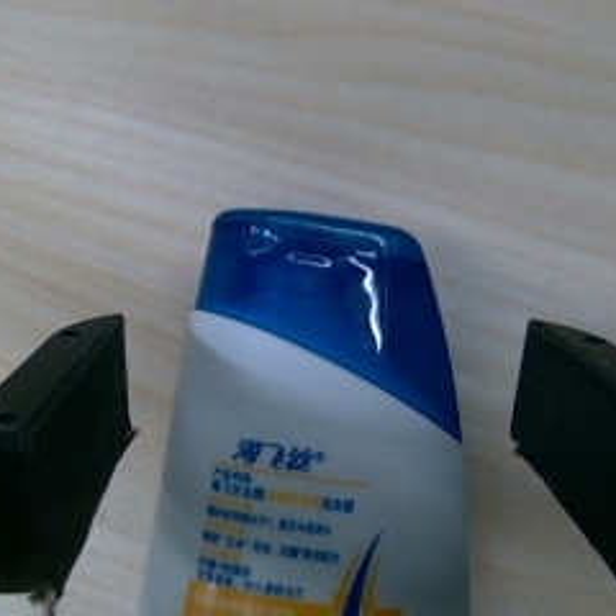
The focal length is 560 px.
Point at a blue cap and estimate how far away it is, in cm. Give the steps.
Pixel: (314, 275)
Edge pixels: (213, 226), (445, 342)
Size in pixels = sqrt((445 - 213)^2 + (342 - 226)^2) = 259 px
Real size: about 4.8 cm
Depth = focal length * real size / size in pixels = 560 * 4.8 / 259 = 10.4 cm
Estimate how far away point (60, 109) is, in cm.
14.5
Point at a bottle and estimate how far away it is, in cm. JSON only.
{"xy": [309, 524], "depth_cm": 8.9}
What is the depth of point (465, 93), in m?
0.139
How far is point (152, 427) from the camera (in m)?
0.129
